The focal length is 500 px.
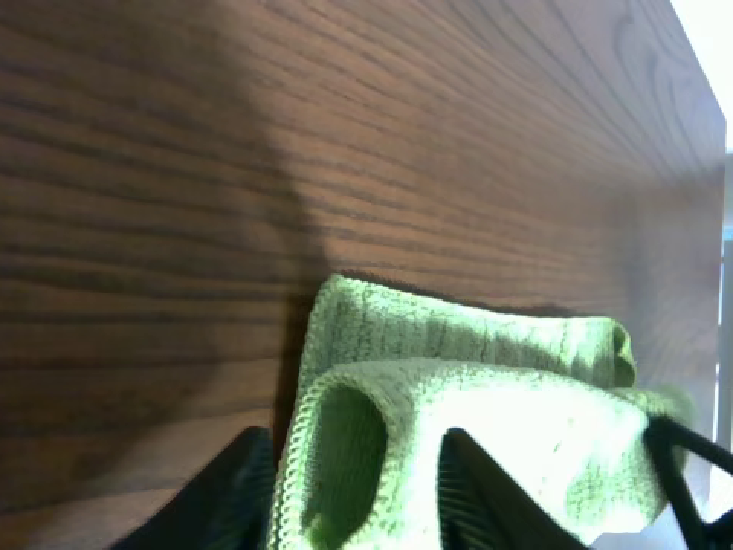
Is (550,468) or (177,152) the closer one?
(177,152)

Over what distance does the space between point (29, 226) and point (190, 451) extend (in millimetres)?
57

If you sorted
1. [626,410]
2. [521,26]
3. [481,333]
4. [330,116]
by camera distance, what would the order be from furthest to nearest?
[626,410]
[521,26]
[481,333]
[330,116]

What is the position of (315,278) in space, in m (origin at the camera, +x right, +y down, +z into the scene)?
(-0.014, 0.001, 0.135)

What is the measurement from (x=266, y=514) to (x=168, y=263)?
5.4 cm

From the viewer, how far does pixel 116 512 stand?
9.7 cm

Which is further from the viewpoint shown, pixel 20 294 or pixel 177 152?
pixel 177 152

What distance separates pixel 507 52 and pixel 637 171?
0.217 m

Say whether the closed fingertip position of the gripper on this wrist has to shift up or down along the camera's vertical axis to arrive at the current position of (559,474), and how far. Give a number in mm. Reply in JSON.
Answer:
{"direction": "down", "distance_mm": 49}

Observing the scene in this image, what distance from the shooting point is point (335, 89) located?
137 mm

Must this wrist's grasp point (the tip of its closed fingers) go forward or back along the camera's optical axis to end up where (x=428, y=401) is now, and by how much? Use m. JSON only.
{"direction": "forward", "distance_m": 0.027}

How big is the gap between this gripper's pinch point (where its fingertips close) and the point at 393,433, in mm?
18

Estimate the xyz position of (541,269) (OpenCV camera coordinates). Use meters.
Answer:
(0.086, -0.003, 0.248)

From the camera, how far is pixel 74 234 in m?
0.089

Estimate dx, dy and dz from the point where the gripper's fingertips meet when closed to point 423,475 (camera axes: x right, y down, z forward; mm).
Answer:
(18, 13, 21)

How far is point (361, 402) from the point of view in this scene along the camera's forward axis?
0.409ft

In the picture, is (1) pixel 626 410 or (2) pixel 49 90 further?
(1) pixel 626 410

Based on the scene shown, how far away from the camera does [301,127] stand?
0.422ft

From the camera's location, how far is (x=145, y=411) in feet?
0.331

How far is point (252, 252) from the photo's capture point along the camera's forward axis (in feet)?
0.391

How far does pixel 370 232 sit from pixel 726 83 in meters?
0.735

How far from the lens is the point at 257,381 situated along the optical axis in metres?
0.121

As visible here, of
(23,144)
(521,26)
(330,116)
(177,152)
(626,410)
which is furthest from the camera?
(626,410)

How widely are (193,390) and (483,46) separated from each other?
0.168 m

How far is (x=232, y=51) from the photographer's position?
113mm

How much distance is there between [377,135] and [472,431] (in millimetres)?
92

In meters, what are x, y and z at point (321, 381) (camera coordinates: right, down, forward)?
(-0.011, 0.025, 0.119)
